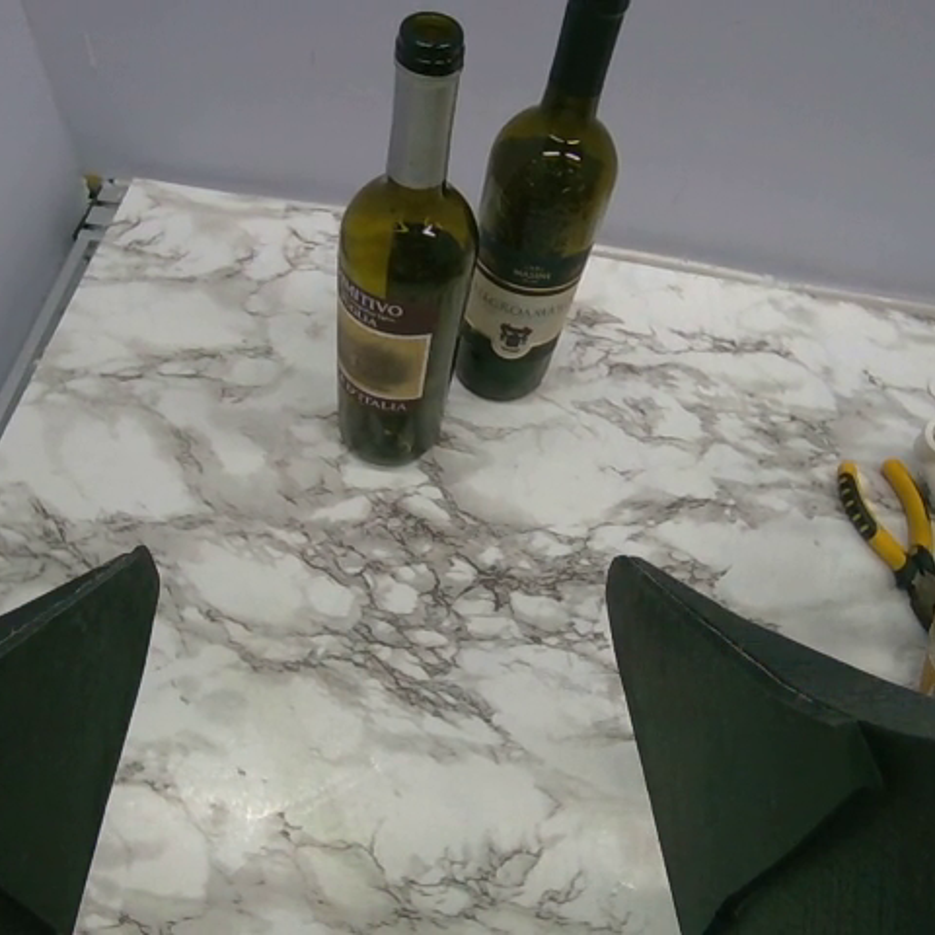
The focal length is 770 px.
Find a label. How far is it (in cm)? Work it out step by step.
Location: (384, 336)
Edge pixels: (337, 336), (429, 352)
Size in pixels = sqrt((429 - 337)^2 + (352 - 336)^2) = 93 px
Actual size: about 5.5 cm
Distance = focal length * actual size / size in pixels = 770 * 5.5 / 93 = 45.5 cm
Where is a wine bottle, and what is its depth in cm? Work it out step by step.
Location: (550, 184)
Edge pixels: (484, 183), (604, 209)
Size in pixels = sqrt((604 - 484)^2 + (209 - 183)^2) = 123 px
Actual size: about 7.0 cm
Distance = focal length * actual size / size in pixels = 770 * 7.0 / 123 = 43.8 cm
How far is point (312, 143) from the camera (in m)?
0.635
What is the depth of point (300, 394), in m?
0.567
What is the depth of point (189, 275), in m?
0.616
